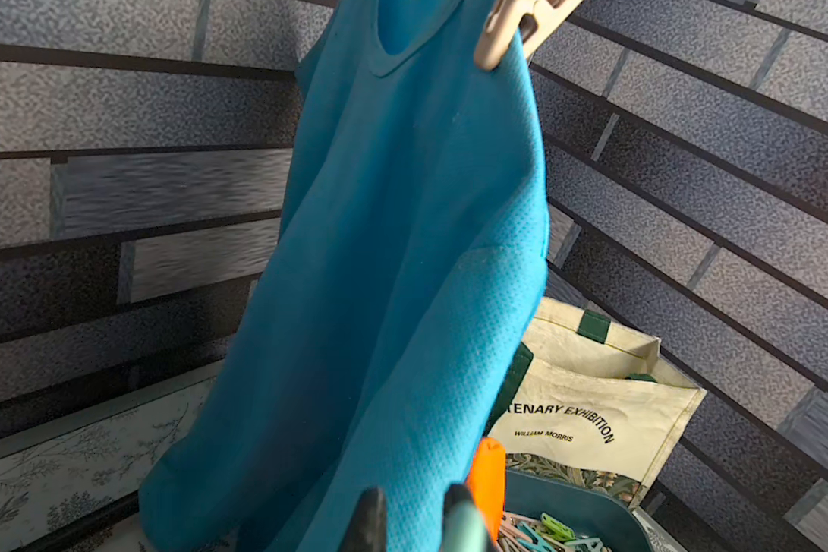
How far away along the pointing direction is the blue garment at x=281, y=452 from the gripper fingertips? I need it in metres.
Estimated 0.204 m.
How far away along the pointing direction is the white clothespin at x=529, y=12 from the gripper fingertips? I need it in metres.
Estimated 0.124 m.
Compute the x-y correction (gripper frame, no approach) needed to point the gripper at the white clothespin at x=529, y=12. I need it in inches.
It's 1.6 in to the right and 2.6 in up in the gripper's frame.
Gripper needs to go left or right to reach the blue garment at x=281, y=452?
Hmm, left.
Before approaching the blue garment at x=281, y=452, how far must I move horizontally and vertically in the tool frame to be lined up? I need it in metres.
The sideways and vertical offset from the gripper's axis to the blue garment at x=281, y=452 is 0.094 m to the left and 0.231 m down.
